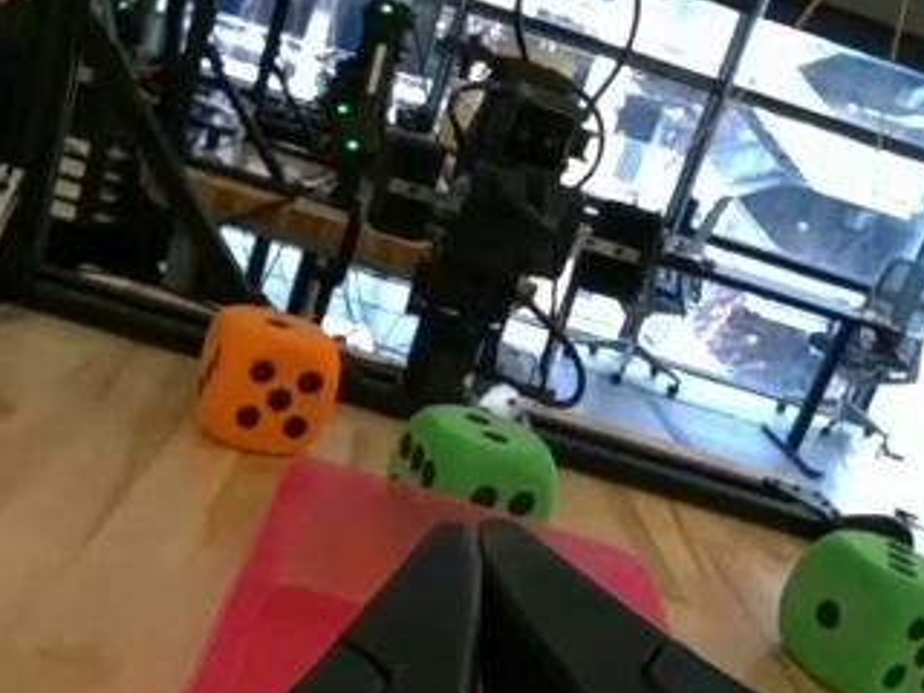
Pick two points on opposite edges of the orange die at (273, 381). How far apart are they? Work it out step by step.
Physical size ≈ 8.7 cm
Edges: (204, 373), (335, 389)
Apparent size = √((335 − 204)² + (389 − 373)²) = 132 px
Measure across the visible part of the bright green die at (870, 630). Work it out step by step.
Physical size ≈ 9.4 cm
Edges: (835, 691), (916, 554)
Apparent size = √((916 − 835)² + (691 − 554)²) = 159 px
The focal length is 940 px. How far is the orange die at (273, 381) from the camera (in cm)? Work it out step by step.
Depth = focal length × physical size / apparent size = 940 × 8.7 / 132 = 62.0 cm
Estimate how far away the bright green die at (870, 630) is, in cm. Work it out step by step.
Depth = focal length × physical size / apparent size = 940 × 9.4 / 159 = 55.6 cm
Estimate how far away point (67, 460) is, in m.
0.536
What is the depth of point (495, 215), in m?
0.582
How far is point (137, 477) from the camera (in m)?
0.541
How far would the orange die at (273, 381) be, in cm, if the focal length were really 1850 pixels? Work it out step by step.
Depth = focal length × physical size / apparent size = 1850 × 8.7 / 132 = 121.9 cm
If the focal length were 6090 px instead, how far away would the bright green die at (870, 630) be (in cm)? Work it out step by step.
Depth = focal length × physical size / apparent size = 6090 × 9.4 / 159 = 360.0 cm
